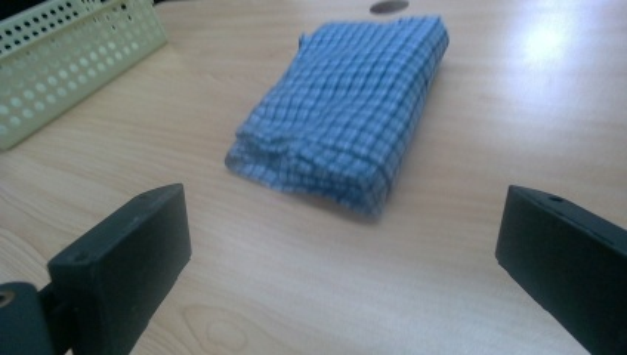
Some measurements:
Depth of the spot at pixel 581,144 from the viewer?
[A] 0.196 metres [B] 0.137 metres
A

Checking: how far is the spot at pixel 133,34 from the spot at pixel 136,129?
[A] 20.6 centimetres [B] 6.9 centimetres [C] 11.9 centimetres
A

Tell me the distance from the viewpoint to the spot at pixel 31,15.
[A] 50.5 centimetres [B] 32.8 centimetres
A

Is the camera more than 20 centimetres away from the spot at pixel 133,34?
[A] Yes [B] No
A

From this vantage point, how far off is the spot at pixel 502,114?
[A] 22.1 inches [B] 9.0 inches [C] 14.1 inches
B

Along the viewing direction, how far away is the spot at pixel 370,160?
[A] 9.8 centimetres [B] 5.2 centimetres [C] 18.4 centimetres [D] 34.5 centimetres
C

